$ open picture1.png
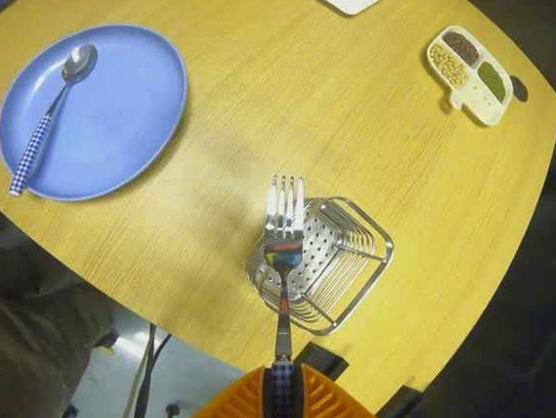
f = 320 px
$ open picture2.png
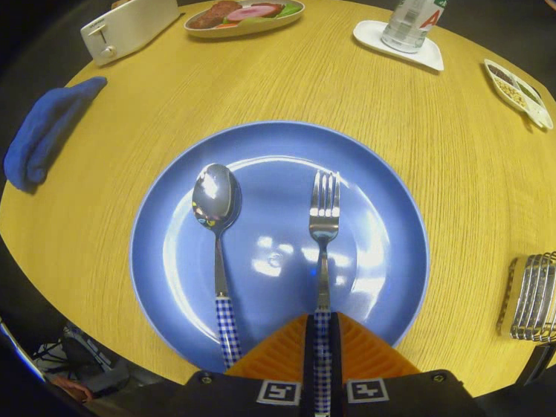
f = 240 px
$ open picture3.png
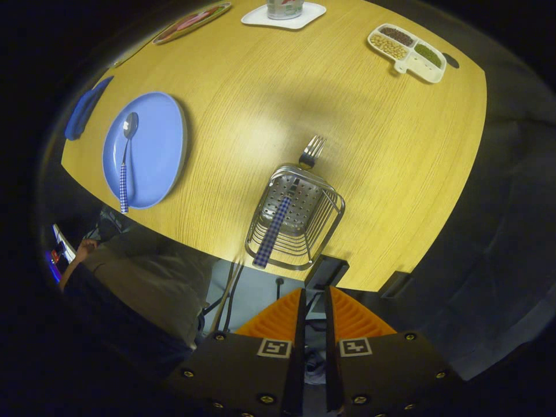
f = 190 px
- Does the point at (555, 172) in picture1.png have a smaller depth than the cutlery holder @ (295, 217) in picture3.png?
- No.
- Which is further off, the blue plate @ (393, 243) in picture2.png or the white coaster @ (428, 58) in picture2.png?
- The white coaster.
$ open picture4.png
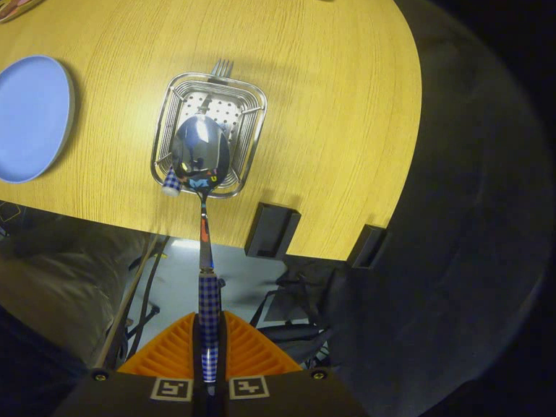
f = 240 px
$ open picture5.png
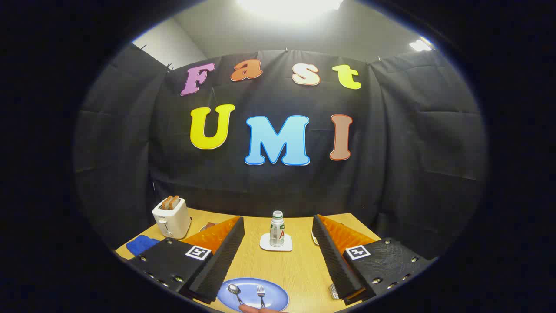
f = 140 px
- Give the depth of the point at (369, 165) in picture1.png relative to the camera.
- Around 0.335 m.
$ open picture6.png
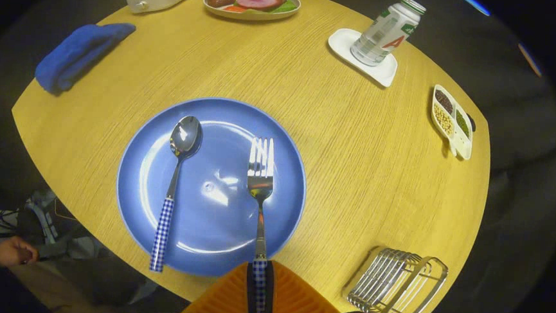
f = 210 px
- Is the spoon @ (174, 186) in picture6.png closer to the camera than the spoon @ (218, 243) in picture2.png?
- No.
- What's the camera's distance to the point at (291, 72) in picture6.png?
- Around 0.295 m.
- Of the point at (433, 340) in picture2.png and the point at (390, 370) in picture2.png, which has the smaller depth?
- The point at (390, 370) in picture2.png.
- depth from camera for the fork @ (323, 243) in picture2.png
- Around 0.164 m.
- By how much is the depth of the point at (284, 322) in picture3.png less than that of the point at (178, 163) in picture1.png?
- 0.208 m.
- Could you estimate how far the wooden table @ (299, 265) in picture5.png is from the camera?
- Around 0.375 m.
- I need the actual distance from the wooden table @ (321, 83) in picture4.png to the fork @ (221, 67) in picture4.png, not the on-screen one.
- Around 0.122 m.
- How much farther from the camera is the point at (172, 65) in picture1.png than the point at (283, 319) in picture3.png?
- 0.185 m.
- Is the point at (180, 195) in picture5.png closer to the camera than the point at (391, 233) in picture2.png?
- No.
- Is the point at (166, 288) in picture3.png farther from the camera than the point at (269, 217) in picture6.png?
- Yes.
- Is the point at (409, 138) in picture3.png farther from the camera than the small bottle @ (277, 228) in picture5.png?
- No.
